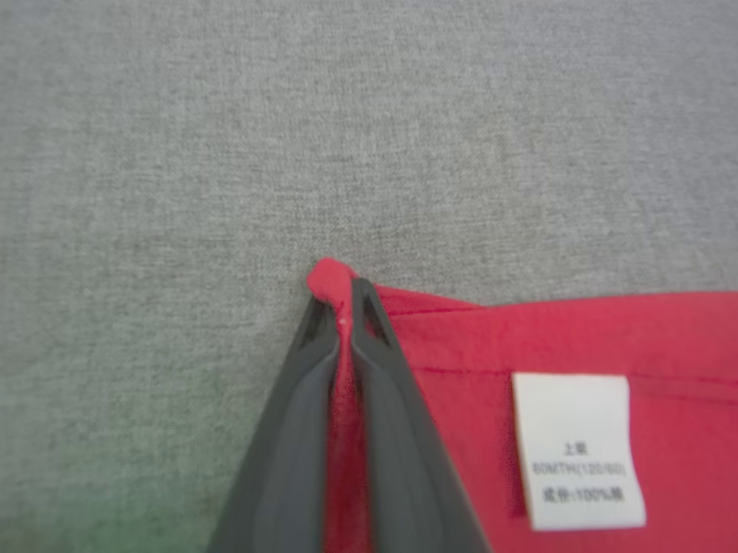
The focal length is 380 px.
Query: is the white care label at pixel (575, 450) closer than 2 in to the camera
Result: No
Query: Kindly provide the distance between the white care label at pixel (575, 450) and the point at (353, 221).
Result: 3.0 in
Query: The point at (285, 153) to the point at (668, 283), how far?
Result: 4.4 in
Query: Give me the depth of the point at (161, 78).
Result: 4.0 in
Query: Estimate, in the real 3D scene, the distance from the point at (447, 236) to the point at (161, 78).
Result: 3.6 in
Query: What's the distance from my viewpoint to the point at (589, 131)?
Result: 4.5 in
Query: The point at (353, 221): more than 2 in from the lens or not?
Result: Yes
